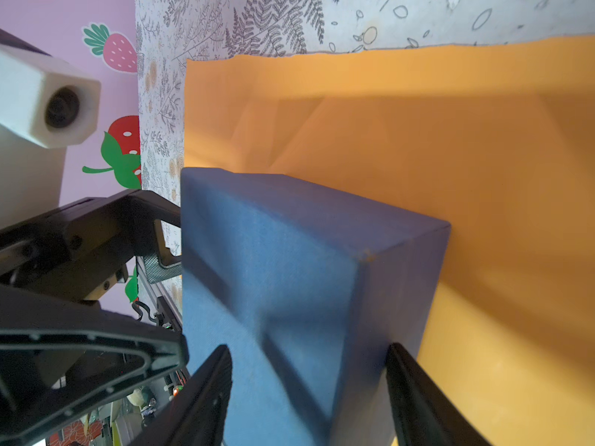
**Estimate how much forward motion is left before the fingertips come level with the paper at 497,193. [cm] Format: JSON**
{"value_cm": 3.2}

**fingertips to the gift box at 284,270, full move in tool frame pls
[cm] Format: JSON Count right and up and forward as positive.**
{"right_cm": -0.7, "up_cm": 3.3, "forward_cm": 0.8}

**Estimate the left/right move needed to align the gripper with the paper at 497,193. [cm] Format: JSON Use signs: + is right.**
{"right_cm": 7.8}

